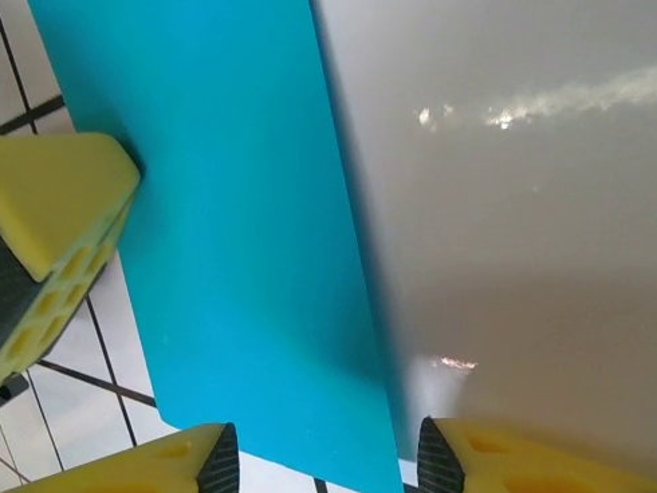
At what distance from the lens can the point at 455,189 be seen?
8.3cm

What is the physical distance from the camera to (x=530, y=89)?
7.2 centimetres

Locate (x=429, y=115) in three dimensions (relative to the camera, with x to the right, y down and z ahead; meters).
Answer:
(0.016, -0.020, 0.082)

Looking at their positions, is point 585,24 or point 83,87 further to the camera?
point 83,87

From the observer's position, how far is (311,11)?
9.0 cm

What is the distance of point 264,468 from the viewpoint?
0.468 ft

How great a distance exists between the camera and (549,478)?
0.230 feet

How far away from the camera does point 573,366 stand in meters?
0.079

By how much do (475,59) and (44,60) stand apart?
0.135m

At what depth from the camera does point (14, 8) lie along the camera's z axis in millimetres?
157

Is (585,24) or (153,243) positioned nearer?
(585,24)

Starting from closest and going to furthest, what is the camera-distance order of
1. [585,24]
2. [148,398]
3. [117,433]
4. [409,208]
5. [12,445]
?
[585,24], [409,208], [148,398], [117,433], [12,445]

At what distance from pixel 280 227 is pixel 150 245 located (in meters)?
0.053

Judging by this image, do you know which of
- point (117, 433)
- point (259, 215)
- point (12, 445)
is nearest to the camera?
point (259, 215)

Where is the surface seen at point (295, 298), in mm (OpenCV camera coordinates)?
(-7, 11, 113)

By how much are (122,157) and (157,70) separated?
0.084 ft

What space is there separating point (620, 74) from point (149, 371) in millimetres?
151

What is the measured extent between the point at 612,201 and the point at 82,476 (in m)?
0.079

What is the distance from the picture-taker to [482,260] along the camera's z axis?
0.084 meters

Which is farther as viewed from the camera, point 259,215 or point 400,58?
point 259,215

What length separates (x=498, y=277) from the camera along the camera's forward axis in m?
0.083

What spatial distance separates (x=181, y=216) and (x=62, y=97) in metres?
0.060

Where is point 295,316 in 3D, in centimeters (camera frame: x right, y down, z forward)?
(-0.7, 1.5, 11.5)
